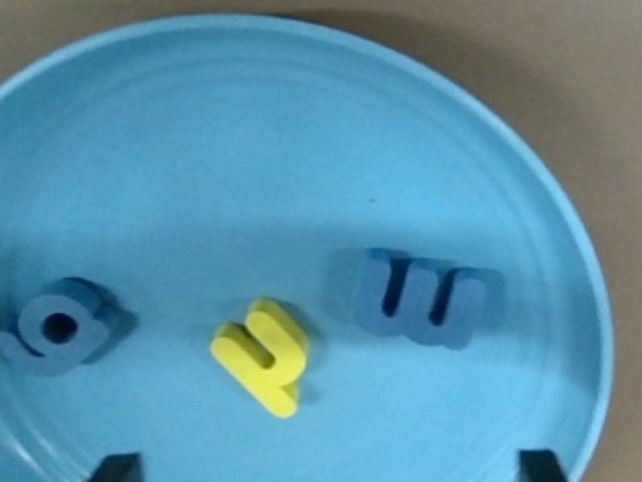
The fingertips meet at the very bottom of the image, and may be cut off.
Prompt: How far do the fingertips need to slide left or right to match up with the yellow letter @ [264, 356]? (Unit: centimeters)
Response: Left by 2.4 cm.

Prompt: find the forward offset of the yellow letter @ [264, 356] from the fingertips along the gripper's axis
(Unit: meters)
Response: About 0.066 m.

